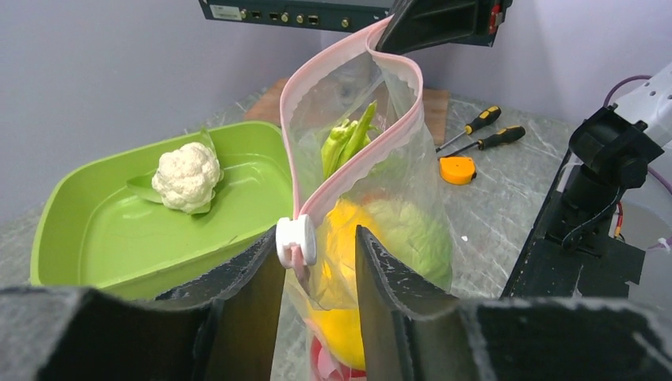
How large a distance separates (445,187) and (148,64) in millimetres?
608

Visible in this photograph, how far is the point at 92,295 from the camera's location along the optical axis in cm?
3.6

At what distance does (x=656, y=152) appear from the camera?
0.411 meters

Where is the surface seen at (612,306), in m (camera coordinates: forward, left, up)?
(0.034, -0.028, -0.011)

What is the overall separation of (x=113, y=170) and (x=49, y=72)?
0.185 meters

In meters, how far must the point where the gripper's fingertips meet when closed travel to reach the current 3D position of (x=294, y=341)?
0.293

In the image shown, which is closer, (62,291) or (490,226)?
(62,291)

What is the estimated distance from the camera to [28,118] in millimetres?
549

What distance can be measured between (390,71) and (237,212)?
39.8cm

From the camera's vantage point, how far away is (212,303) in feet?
0.219

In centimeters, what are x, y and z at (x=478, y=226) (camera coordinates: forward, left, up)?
(51.1, -21.5, -5.1)

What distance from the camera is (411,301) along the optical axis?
0.235 ft

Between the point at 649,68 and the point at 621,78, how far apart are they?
0.039 m

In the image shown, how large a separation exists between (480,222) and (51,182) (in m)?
0.738

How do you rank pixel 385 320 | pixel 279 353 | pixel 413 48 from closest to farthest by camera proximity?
pixel 385 320, pixel 413 48, pixel 279 353

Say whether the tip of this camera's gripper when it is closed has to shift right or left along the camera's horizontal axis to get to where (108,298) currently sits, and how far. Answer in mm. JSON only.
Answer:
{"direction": "left", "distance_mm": 19}

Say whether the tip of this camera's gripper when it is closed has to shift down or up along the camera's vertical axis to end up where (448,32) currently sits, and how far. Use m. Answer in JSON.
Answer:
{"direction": "up", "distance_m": 0.142}

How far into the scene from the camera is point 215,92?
0.804 m

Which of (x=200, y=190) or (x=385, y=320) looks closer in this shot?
(x=385, y=320)

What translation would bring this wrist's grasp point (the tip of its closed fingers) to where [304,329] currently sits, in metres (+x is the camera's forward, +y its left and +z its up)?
(0.255, 0.030, -0.145)

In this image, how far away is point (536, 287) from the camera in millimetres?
428

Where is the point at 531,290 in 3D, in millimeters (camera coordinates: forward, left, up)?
(425, -246, -123)

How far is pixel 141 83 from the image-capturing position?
66.6 cm

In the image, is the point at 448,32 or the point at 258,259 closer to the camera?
the point at 258,259

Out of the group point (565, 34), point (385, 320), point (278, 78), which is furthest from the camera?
point (278, 78)

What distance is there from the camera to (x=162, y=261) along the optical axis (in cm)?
48.6

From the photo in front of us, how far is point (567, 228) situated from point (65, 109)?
82.7 centimetres
